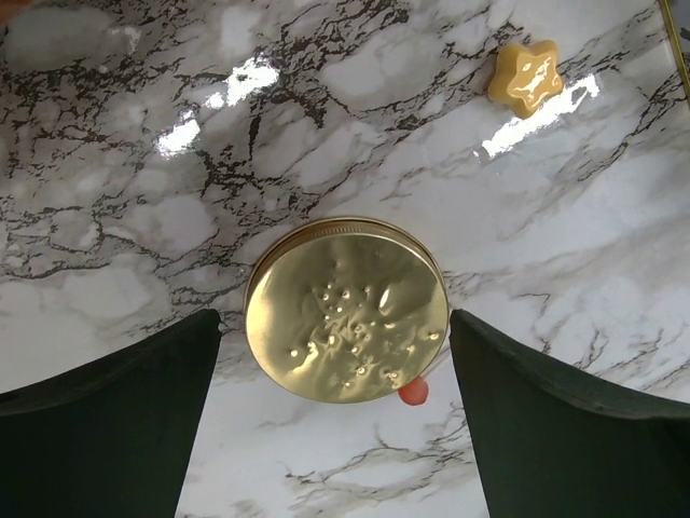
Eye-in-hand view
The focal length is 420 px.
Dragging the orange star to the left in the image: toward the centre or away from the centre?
Toward the centre
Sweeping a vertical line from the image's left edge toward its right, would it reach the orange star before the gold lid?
No
